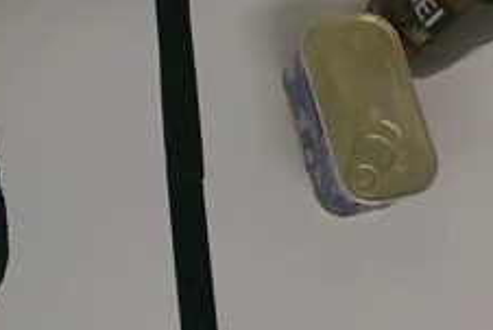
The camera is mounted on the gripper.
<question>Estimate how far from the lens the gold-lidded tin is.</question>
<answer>436 mm</answer>
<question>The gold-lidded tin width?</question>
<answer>67 mm</answer>
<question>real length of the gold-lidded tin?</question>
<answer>101 mm</answer>
